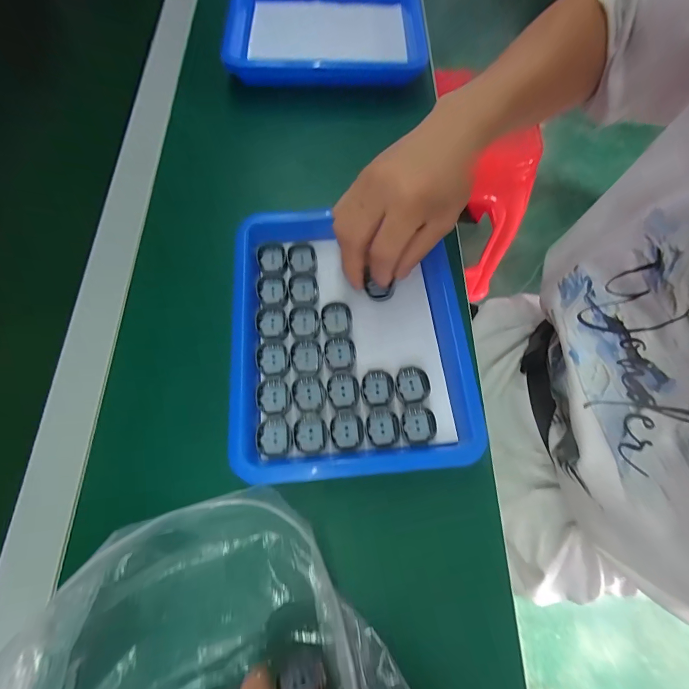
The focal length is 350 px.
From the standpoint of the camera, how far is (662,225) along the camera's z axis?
0.764 ft

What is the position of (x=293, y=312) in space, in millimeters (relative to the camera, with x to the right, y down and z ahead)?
(-41, -26, 284)

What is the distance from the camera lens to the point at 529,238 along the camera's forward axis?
1.376 m

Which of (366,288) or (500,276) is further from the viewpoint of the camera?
(500,276)

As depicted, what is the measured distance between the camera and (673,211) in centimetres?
22.8

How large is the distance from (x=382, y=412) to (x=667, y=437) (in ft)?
0.567

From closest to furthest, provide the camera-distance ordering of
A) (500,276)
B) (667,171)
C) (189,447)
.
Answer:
(667,171) < (189,447) < (500,276)

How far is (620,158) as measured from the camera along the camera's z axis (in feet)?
4.097

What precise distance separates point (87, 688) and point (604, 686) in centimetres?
112.2

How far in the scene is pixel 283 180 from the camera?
456 mm

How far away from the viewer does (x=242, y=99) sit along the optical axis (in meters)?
0.372

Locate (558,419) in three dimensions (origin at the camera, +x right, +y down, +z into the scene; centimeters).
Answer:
(18.5, 6.5, 30.3)

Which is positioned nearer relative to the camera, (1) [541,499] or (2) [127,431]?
(1) [541,499]

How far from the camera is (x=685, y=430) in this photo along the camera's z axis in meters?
0.203

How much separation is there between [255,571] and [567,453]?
23.9 cm

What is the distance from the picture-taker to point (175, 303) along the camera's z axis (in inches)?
20.75

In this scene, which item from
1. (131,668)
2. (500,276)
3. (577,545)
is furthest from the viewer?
(500,276)

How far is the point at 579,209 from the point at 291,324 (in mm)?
1469

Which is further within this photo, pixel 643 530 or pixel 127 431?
pixel 127 431

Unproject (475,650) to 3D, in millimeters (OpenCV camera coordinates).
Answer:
(89, 208, 238)

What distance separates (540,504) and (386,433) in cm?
18.4

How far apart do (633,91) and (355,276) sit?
0.270m

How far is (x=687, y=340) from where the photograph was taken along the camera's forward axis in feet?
0.685
